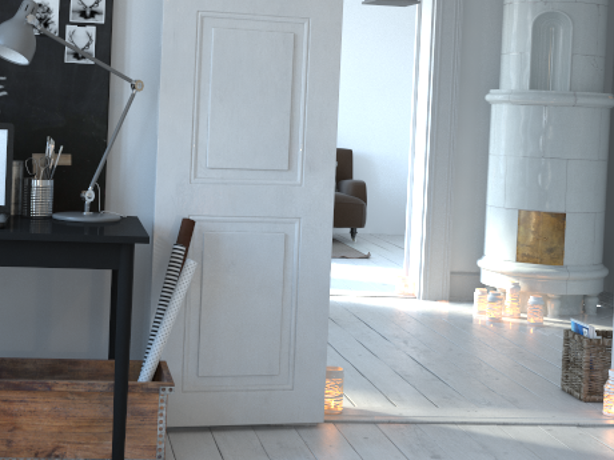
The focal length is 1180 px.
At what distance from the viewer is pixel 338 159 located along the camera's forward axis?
11304 mm

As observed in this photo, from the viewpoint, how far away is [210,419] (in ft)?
13.9

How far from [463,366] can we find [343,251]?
4.45 meters

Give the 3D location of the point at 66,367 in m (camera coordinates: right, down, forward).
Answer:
(-0.81, 0.46, 3.96)

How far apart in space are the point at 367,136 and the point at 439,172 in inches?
160

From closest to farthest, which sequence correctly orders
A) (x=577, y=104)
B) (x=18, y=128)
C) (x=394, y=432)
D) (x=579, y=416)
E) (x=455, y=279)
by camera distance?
(x=18, y=128), (x=394, y=432), (x=579, y=416), (x=577, y=104), (x=455, y=279)

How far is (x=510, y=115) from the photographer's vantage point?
7.21m

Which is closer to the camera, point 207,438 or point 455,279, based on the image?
point 207,438

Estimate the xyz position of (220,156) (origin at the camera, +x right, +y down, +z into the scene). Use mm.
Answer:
(-303, -258, 4153)

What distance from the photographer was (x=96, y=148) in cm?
415

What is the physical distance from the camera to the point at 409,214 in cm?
789

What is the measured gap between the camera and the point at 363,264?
929 cm

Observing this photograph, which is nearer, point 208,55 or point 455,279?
point 208,55

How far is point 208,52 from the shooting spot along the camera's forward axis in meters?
4.11

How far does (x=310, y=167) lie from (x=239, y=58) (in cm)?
47

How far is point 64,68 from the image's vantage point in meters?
4.10

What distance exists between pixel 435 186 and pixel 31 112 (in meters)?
3.92

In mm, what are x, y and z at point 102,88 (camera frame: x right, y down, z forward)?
(-725, -500, 4130)

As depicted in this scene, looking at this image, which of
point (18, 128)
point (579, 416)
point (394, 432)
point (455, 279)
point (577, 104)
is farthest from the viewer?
point (455, 279)

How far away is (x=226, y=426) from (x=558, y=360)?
220cm

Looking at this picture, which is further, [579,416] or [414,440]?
[579,416]

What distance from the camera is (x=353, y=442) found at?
4249 mm

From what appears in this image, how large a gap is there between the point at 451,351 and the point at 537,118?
179 cm
